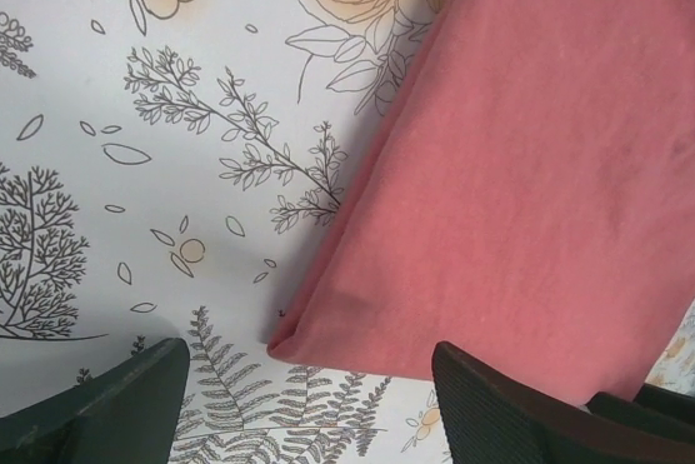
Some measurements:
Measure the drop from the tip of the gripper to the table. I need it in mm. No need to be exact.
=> 21
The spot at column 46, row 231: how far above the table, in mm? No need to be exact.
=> 0
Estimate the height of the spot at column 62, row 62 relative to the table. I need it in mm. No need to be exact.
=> 0
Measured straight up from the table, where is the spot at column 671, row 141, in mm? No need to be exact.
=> 19
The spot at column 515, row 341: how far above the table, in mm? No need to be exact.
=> 15
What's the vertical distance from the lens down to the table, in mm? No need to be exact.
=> 127
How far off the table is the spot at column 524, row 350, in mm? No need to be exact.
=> 15
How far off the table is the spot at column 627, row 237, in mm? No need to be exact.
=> 18
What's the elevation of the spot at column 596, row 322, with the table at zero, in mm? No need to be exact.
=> 18
